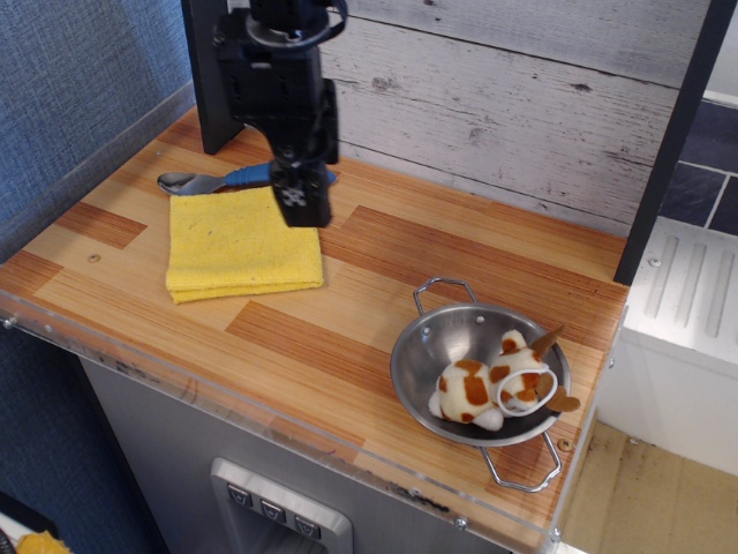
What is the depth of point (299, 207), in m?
0.39
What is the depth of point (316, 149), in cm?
43.5
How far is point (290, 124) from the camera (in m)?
0.36
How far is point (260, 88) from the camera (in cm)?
35.3
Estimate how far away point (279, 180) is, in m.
0.36
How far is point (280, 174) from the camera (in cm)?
36.2
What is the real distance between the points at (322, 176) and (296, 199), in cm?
1.8
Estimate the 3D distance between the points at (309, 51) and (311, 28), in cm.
1.0
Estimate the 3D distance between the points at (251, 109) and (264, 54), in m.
0.03
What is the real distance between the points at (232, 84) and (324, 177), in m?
0.07
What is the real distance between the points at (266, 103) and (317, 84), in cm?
2.8
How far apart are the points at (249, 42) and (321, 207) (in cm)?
9.2
